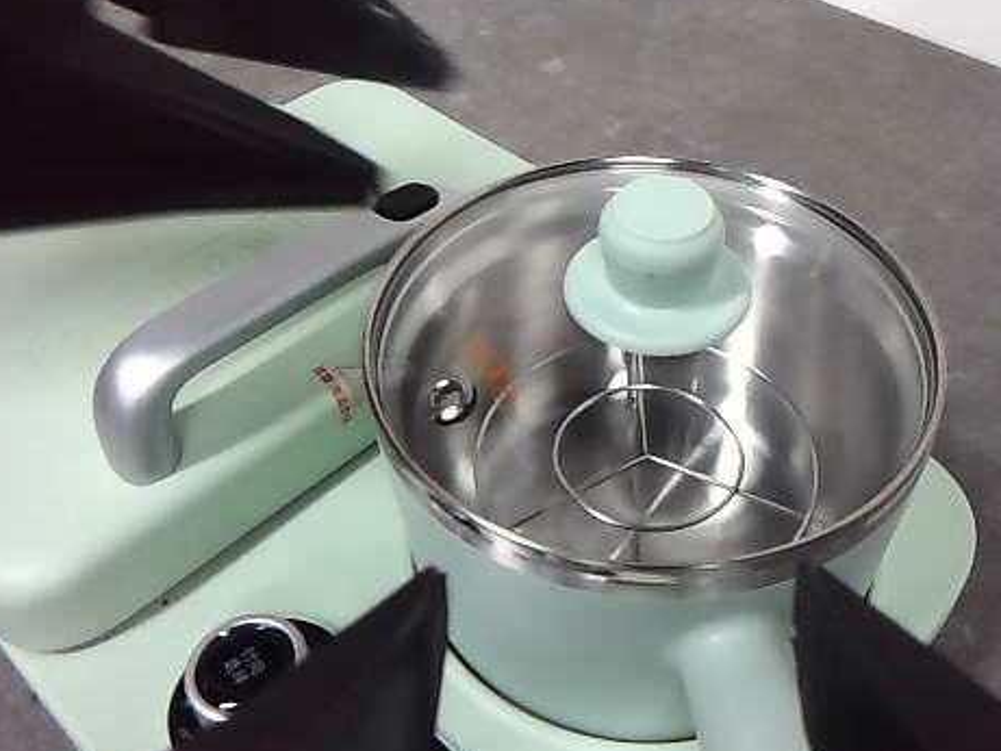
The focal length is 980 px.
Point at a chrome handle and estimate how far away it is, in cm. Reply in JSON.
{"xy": [233, 307], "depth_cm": 29.6}
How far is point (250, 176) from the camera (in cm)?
18.5
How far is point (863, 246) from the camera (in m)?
0.29
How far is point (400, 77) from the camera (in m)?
0.24
